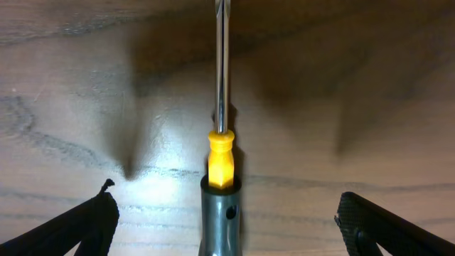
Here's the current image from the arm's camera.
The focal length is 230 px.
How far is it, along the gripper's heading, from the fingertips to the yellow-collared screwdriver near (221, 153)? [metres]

about 0.007 metres

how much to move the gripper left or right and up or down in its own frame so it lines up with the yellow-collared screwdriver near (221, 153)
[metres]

0.001 metres to the left; 0.024 metres up

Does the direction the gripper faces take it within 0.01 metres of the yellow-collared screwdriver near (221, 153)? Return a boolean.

false

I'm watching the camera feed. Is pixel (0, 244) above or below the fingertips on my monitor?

below

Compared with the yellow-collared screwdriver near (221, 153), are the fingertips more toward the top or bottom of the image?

bottom

